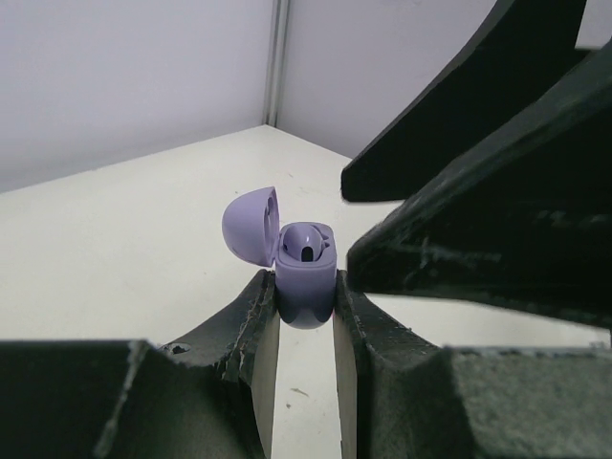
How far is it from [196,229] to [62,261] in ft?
0.50

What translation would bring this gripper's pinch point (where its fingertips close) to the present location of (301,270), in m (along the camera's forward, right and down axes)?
(-0.034, -0.002, -0.007)

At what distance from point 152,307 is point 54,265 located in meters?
0.13

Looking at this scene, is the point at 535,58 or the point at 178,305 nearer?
the point at 535,58

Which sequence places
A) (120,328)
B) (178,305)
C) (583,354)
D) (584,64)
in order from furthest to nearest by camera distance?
(178,305), (120,328), (584,64), (583,354)

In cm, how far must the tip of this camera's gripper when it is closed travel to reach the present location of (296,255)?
3.1

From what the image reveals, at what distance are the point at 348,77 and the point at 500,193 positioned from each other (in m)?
0.73

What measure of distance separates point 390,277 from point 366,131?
716 millimetres

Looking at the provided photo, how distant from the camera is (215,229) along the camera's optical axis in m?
0.49

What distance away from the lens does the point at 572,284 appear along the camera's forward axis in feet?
0.28

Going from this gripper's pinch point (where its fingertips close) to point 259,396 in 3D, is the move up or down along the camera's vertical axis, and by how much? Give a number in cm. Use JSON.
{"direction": "down", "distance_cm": 2.1}

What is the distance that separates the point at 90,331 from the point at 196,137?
490 mm

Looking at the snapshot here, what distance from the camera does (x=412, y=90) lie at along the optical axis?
68.0cm

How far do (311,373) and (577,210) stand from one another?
0.29m

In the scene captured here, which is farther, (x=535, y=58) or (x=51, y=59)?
(x=51, y=59)

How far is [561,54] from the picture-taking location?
120 mm

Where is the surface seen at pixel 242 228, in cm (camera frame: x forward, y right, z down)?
(11.8, -2.0, -0.2)

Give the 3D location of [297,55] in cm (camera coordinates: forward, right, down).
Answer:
(79.0, -1.8, -37.5)

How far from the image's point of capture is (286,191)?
0.60 m

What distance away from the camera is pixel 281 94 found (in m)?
0.85

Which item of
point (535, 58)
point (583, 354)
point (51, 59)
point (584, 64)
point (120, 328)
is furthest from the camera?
point (51, 59)

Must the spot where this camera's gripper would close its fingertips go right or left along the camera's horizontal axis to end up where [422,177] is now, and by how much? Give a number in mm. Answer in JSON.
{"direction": "right", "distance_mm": 43}

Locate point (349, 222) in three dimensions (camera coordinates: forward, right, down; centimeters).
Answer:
(55.5, 6.4, -1.6)

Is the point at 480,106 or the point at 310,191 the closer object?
the point at 480,106

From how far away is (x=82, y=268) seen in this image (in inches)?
15.68

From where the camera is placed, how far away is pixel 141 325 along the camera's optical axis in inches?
13.69

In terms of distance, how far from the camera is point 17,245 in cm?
41.1
